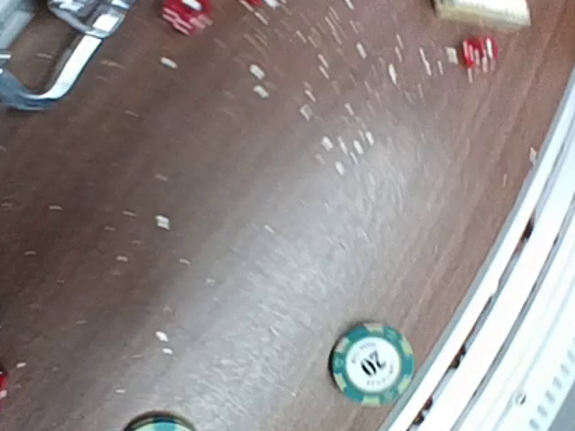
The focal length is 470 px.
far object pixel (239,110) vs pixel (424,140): pixel (424,140)
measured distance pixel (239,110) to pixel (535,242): 0.203 metres
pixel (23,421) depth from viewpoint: 0.174 metres
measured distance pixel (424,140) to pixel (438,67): 0.046 metres
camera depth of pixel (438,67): 0.252 metres
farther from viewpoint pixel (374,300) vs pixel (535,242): pixel (535,242)
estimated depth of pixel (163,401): 0.196 metres
